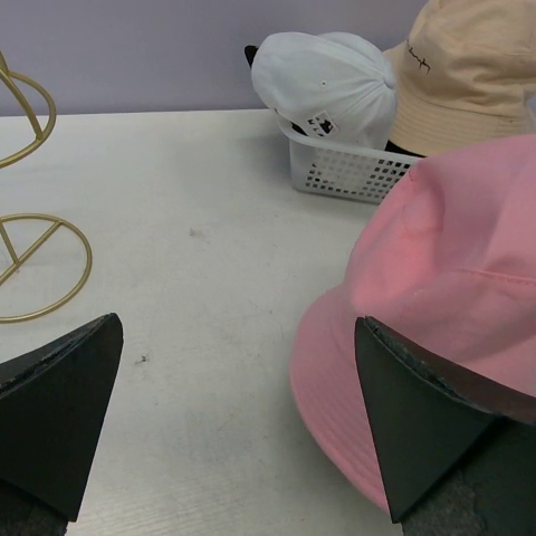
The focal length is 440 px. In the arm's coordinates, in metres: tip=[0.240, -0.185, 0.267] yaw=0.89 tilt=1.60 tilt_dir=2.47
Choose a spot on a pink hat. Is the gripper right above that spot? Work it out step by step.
Pink hat: pixel (484, 259)
Spot straight below the gripper: (197, 506)
Offset right in the image ≈ 0.107 m
Offset up in the image ≈ 0.048 m
Image right, in the arm's axes = (cos(yaw), sin(yaw)) = (cos(0.89), sin(0.89)) = (0.629, 0.777)
Image up, in the arm's axes = (-sin(yaw), cos(yaw)) = (-0.777, 0.629)
Move = offset right × image right + offset up × image up = 0.107 × (0.629, 0.777) + 0.048 × (-0.777, 0.629) = (0.030, 0.113) m
New position = tip + move = (0.240, -0.185) + (0.030, 0.113) = (0.270, -0.072) m
Distance to move = √(0.030² + 0.113²) = 0.117 m
Lined up (within 0.02 m)? 0.117 ≥ 0.02, so no
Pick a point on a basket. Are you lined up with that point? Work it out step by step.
Basket: pixel (327, 168)
Spot straight below the gripper: (197, 506)
Offset right in the image ≈ 0.118 m
Offset up in the image ≈ 0.369 m
Image right, in the arm's axes = (cos(yaw), sin(yaw)) = (cos(0.89), sin(0.89)) = (0.629, 0.777)
Image up, in the arm's axes = (-sin(yaw), cos(yaw)) = (-0.777, 0.629)
Move = offset right × image right + offset up × image up = 0.118 × (0.629, 0.777) + 0.369 × (-0.777, 0.629) = (-0.212, 0.324) m
New position = tip + move = (0.240, -0.185) + (-0.212, 0.324) = (0.028, 0.139) m
Distance to move = √((-0.212)² + 0.324²) = 0.387 m
Lined up (within 0.02 m)? 0.387 ≥ 0.02, so no
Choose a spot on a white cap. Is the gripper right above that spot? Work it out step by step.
White cap: pixel (329, 83)
Spot straight below the gripper: (197, 506)
Offset right in the image ≈ 0.090 m
Offset up in the image ≈ 0.365 m
Image right, in the arm's axes = (cos(yaw), sin(yaw)) = (cos(0.89), sin(0.89)) = (0.629, 0.777)
Image up, in the arm's axes = (-sin(yaw), cos(yaw)) = (-0.777, 0.629)
Move = offset right × image right + offset up × image up = 0.090 × (0.629, 0.777) + 0.365 × (-0.777, 0.629) = (-0.227, 0.300) m
New position = tip + move = (0.240, -0.185) + (-0.227, 0.300) = (0.013, 0.115) m
Distance to move = √((-0.227)² + 0.300²) = 0.376 m
Lined up (within 0.02 m)? 0.376 ≥ 0.02, so no
